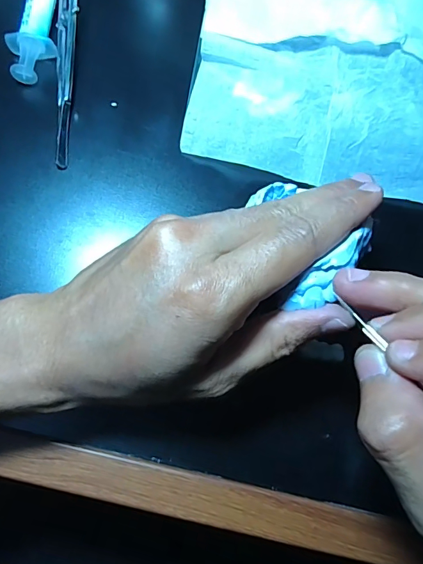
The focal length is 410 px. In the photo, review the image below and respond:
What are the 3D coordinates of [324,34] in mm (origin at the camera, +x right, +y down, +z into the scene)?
(69, -153, 262)

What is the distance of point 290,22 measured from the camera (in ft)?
0.87

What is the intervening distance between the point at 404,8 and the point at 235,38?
0.12 meters

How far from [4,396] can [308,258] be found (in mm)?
135

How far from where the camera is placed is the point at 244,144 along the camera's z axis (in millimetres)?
255

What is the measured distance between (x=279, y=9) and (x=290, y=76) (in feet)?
0.15

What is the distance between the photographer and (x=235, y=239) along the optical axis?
0.16 m

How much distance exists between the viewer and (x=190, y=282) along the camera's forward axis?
14.2 centimetres

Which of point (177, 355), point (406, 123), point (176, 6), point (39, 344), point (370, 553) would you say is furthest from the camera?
point (176, 6)

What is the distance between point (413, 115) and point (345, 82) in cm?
4.7

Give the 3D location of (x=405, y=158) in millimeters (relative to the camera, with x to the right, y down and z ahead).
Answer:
(121, -78, 268)

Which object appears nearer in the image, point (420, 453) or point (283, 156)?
point (420, 453)

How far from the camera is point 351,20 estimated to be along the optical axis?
27.2 cm

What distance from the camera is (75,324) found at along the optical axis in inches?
6.61

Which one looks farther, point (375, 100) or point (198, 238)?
point (375, 100)

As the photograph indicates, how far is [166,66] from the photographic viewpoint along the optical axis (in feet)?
0.93

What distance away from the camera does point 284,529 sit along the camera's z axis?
0.22 m

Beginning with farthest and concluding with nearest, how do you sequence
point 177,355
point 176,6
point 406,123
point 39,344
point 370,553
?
point 176,6 → point 406,123 → point 370,553 → point 39,344 → point 177,355

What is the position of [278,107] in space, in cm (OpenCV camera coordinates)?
(4.1, -11.1, 26.6)

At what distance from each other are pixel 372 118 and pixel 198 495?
24.6cm

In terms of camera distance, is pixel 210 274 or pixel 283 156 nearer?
pixel 210 274

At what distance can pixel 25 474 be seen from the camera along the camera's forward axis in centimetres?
21.4

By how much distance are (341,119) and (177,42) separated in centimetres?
12.7
